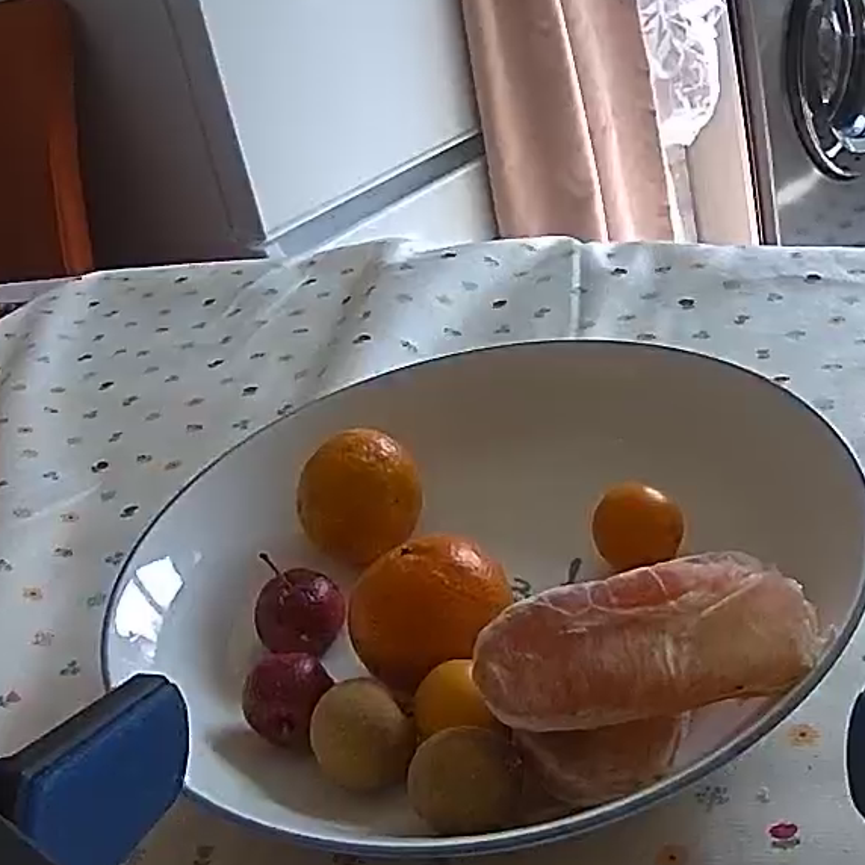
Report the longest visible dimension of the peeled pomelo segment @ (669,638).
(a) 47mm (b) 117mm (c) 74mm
(c) 74mm
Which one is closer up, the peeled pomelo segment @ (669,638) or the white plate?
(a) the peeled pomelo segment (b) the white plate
(a) the peeled pomelo segment
